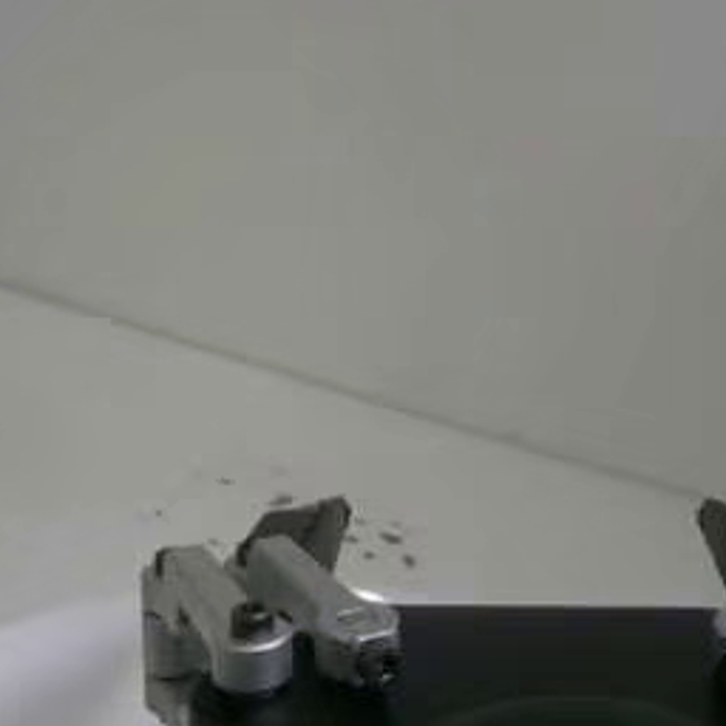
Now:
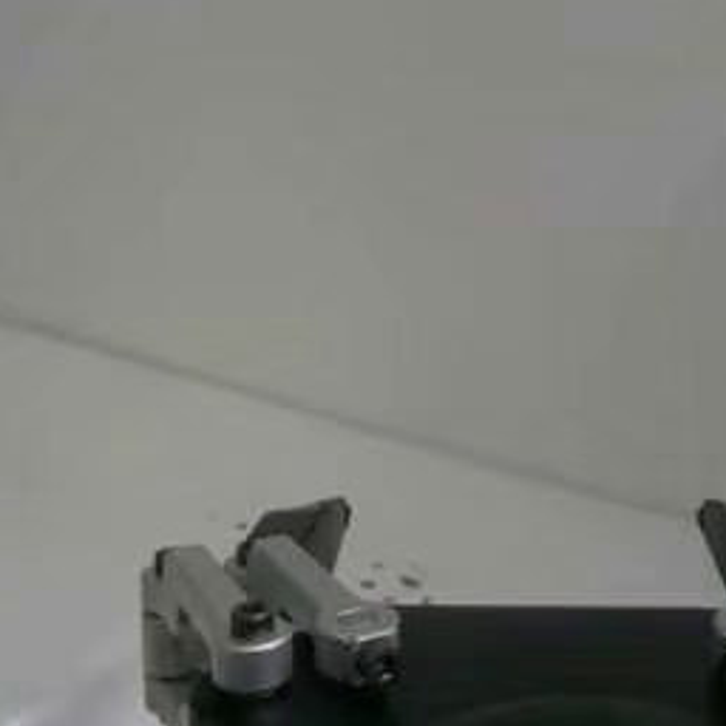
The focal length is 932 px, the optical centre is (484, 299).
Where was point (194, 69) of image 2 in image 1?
[187, 30]
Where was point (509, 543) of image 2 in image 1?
[491, 505]
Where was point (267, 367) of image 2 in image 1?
[253, 331]
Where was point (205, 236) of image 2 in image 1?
[194, 199]
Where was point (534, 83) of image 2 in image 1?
[526, 52]
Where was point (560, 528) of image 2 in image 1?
[541, 493]
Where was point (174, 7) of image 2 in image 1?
out of view
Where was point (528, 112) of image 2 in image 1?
[520, 80]
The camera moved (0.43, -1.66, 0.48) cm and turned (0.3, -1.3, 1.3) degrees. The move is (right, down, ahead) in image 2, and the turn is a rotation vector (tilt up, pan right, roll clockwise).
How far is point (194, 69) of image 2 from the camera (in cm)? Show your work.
Same point in image 1: (187, 30)
Lens distortion: small
With the camera's turn undone = (187, 30) rotated by (-0.3, 1.3, -1.3) degrees = (205, 44)
Shift in y = 44 - 69 = -25 px
Pixels from centre = 44 - 299 = -255 px
Depth = (focal length * move down - pixels from centre * move ahead) / shift = (932 * (-1.66) - (-255) * 0.48) / (-25) = (-1547.12 - (-122.4)) / (-25) = -1424.72 / (-25) = 57.0 cm
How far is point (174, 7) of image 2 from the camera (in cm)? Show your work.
Same point in image 1: out of view, so can't triangulate
Depth by eye ~ 55.7 cm
